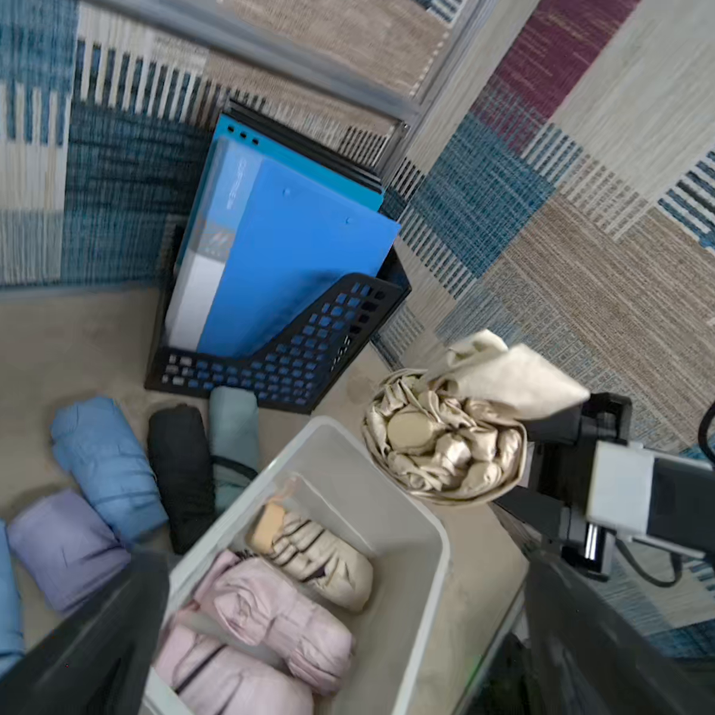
Only counting the approach direction, the storage box seen at <323, 472> is forward of the fingertip plane by thirty-two centimetres.
From the hand's current position, the storage box seen at <323, 472> is to the left.
